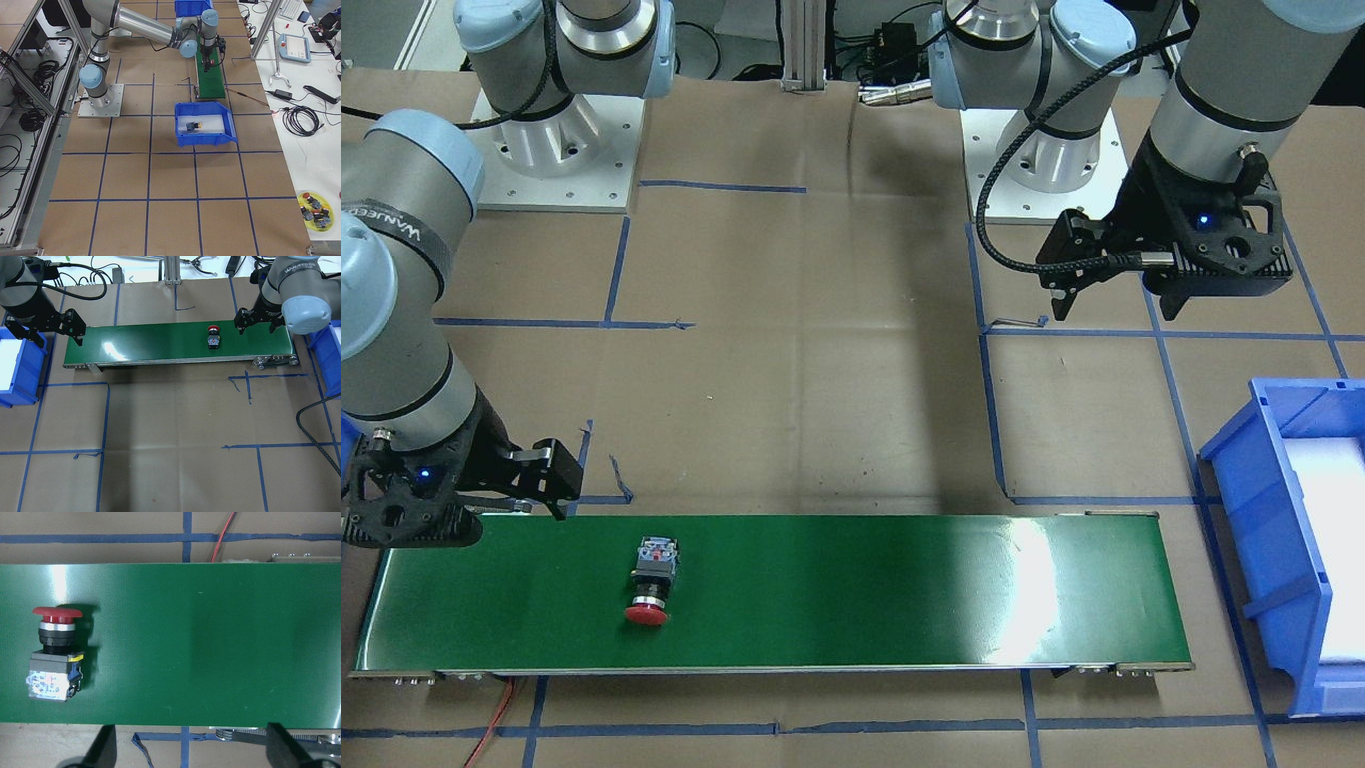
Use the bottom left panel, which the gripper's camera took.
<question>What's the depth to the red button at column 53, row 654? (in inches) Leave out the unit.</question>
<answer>8.3</answer>
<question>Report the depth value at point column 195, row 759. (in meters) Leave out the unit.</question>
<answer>0.310</answer>
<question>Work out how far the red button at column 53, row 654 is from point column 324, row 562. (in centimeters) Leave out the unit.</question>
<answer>25.0</answer>
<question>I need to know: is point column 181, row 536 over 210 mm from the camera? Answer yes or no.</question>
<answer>yes</answer>
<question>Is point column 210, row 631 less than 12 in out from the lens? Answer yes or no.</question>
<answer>yes</answer>
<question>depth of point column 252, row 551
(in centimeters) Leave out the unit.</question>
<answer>28.9</answer>
